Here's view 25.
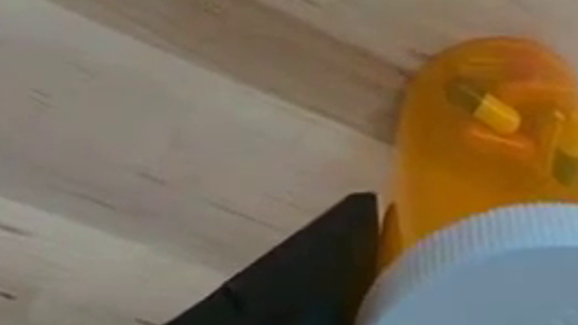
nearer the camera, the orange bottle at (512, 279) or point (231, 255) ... the orange bottle at (512, 279)
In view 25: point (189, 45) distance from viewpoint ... 0.140 m
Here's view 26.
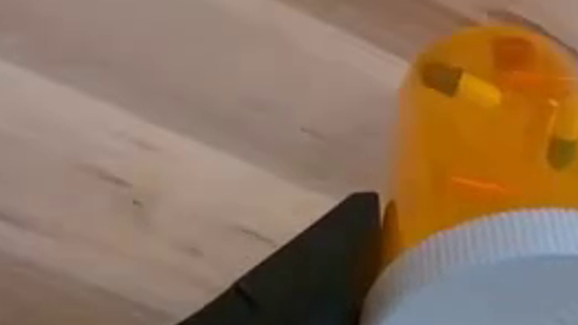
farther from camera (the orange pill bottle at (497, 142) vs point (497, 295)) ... the orange pill bottle at (497, 142)
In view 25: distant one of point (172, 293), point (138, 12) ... point (172, 293)
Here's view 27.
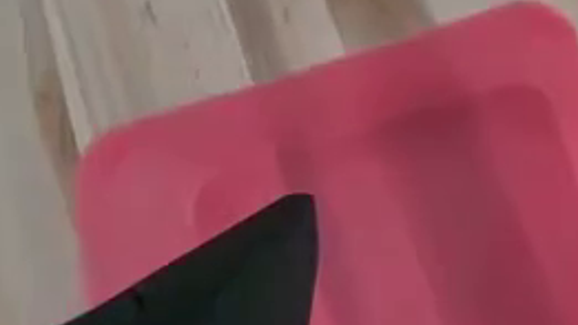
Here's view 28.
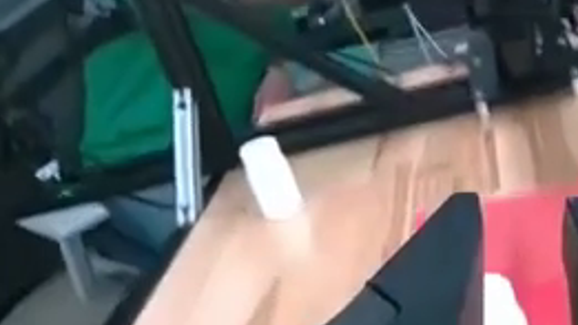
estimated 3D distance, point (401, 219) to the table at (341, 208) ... 0.084 m
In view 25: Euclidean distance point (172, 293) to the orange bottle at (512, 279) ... 0.108 m
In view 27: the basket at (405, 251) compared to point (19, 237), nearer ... the basket at (405, 251)
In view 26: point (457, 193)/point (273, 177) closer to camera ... point (457, 193)
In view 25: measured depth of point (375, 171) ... 0.149 m
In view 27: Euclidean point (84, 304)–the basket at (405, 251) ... 0.145 m
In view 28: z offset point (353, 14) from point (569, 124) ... 0.774 m
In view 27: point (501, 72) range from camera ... 0.294 m
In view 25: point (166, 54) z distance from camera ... 0.141 m
